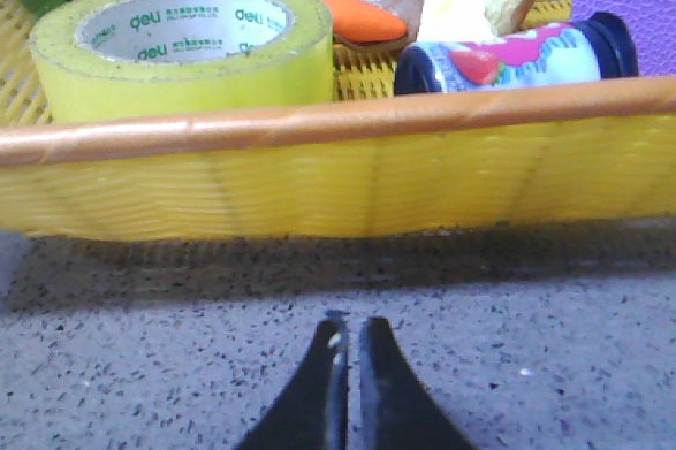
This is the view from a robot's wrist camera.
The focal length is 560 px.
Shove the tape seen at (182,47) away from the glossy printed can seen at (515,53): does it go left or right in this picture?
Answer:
left
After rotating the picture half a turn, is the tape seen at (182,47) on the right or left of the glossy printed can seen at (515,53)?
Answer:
right
